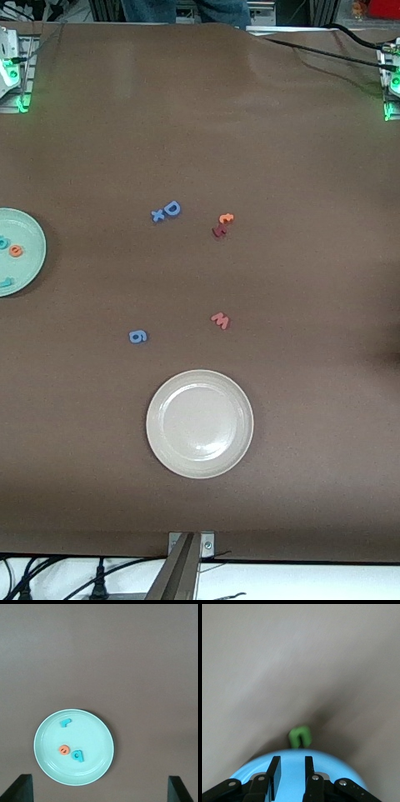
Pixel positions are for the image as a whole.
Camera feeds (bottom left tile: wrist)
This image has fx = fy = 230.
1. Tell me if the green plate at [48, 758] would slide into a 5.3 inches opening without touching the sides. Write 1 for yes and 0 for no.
0
